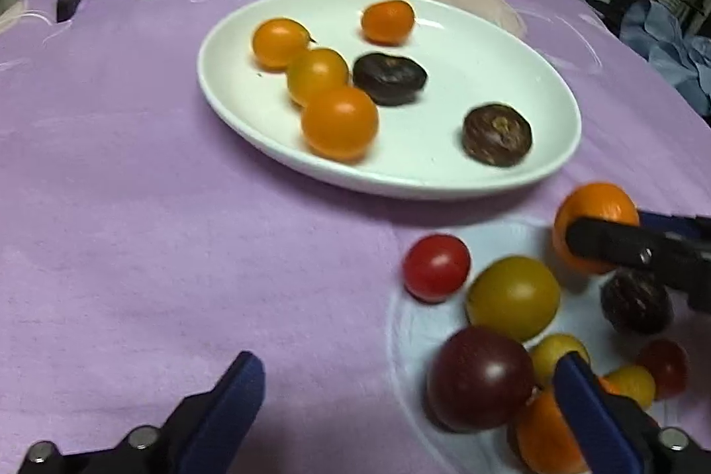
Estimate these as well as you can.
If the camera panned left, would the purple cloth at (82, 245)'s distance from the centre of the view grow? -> no
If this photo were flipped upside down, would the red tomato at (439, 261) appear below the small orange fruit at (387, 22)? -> no
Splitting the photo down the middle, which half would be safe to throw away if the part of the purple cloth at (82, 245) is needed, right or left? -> right
